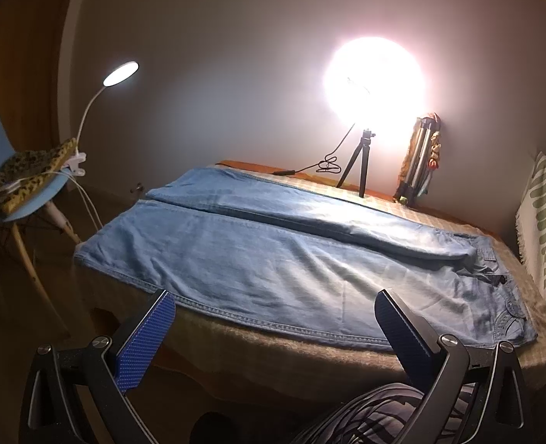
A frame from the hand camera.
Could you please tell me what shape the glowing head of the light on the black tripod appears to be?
It appears round.

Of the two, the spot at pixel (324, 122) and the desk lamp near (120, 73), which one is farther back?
The spot at pixel (324, 122).

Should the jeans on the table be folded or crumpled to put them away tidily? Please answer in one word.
Folded

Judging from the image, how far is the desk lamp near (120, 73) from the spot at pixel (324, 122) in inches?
23.9 in.

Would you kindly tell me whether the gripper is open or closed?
The gripper is open.

